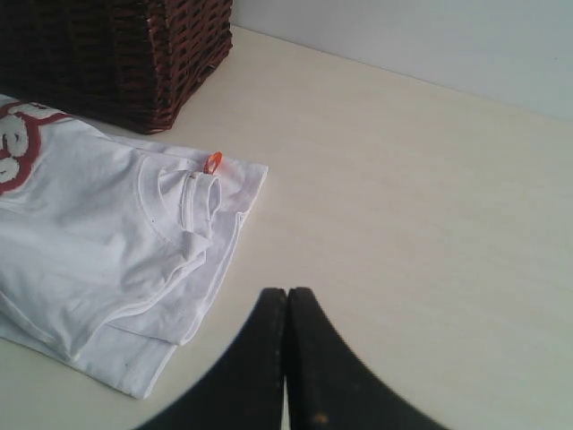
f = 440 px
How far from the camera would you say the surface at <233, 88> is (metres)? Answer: 0.587 m
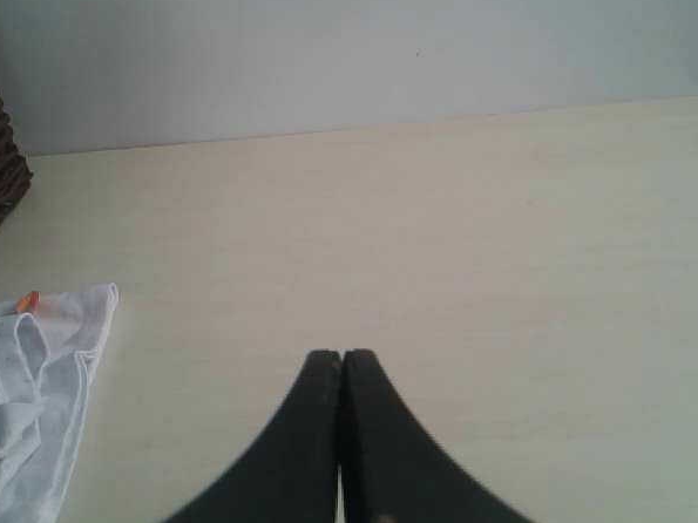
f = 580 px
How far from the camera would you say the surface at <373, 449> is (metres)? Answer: 0.081 m
